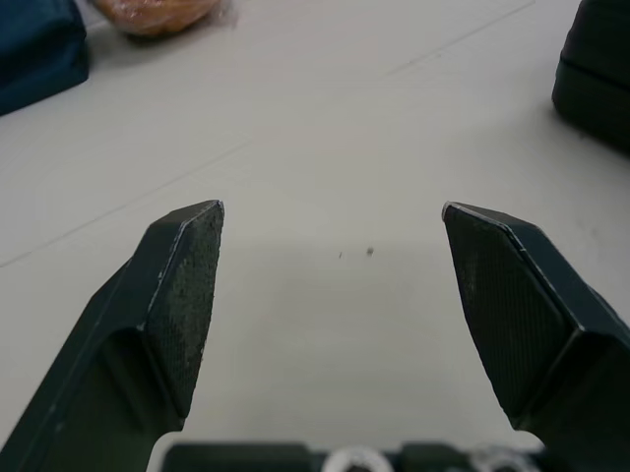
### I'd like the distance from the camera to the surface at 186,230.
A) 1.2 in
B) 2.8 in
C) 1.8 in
B)

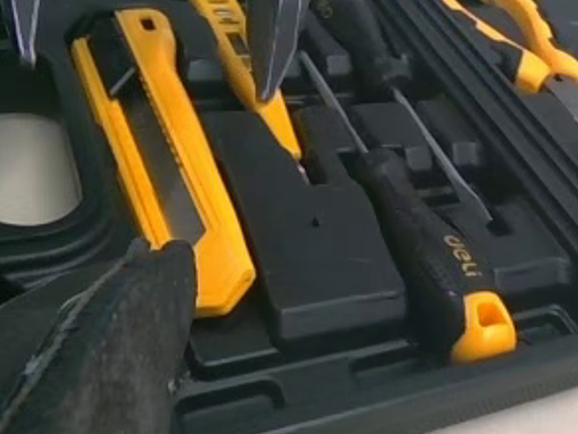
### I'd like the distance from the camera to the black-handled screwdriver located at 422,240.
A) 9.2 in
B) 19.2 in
A)

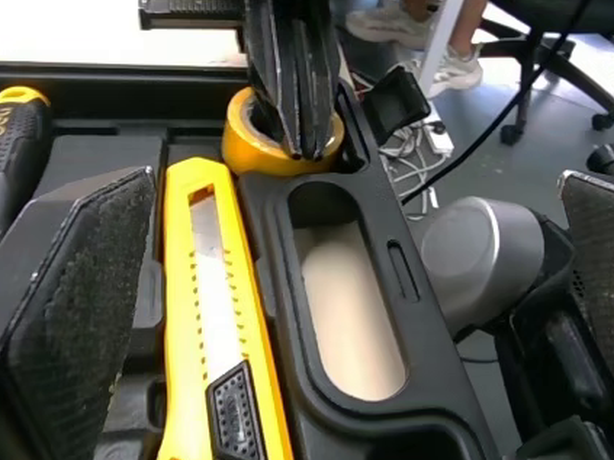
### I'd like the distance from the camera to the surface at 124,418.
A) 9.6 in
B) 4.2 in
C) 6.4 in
C)

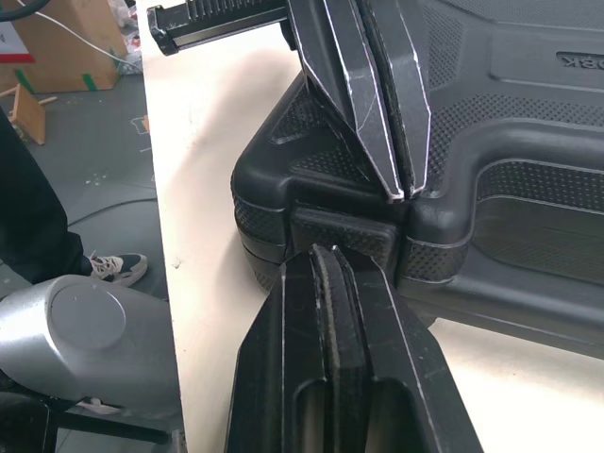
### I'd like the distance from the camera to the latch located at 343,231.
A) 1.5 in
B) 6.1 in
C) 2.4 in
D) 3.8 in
D)

